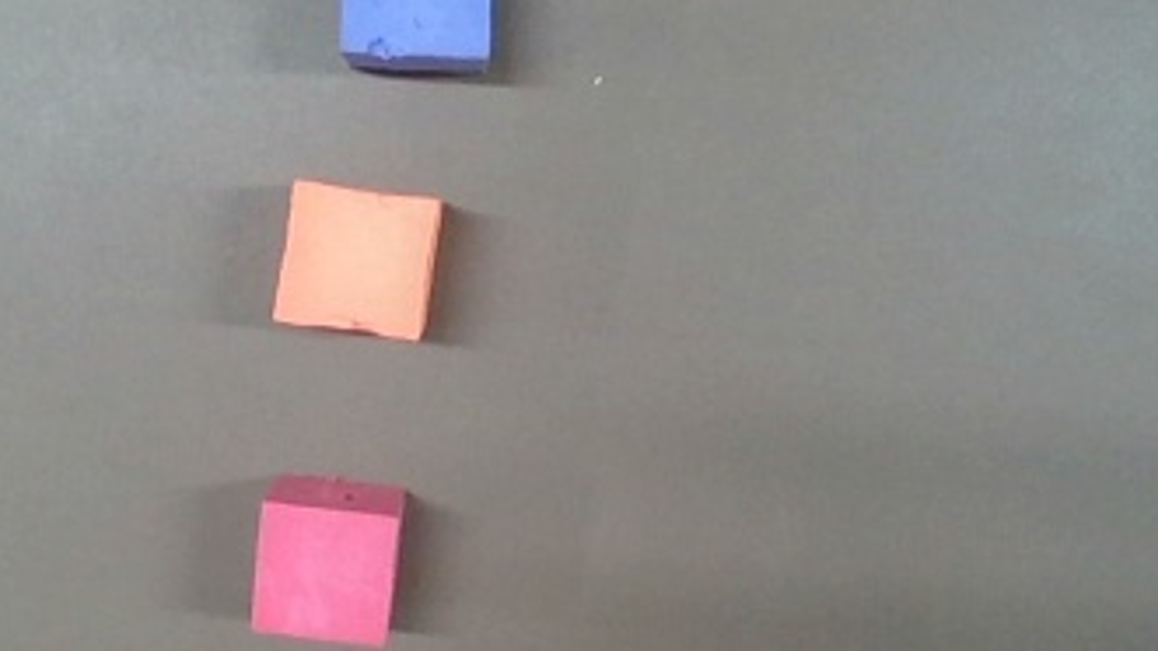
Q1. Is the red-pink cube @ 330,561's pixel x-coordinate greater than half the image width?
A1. no

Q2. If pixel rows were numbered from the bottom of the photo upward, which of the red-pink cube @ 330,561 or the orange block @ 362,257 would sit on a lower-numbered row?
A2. the red-pink cube

